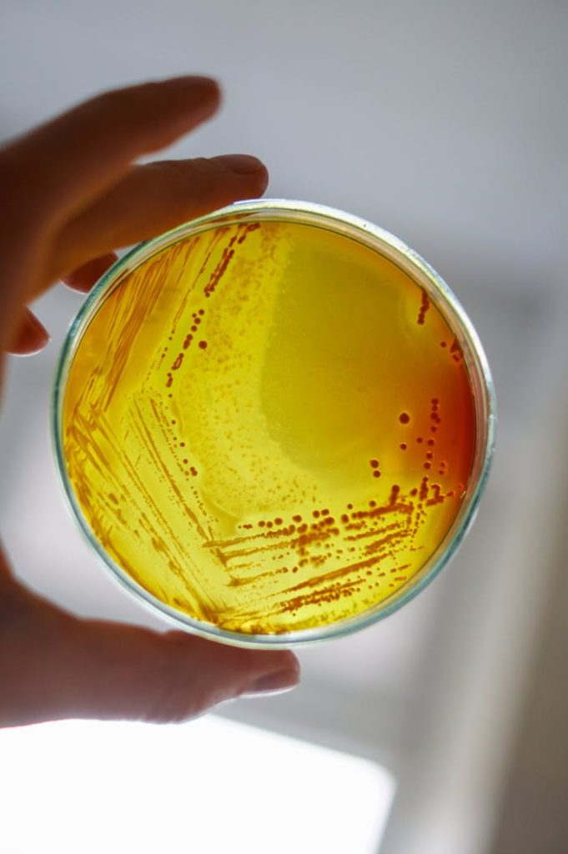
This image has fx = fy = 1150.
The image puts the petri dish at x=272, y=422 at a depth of 0.239 m.
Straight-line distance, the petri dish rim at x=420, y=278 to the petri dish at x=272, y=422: 0.045 m.
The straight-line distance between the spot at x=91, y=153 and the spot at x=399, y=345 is 0.074 m.
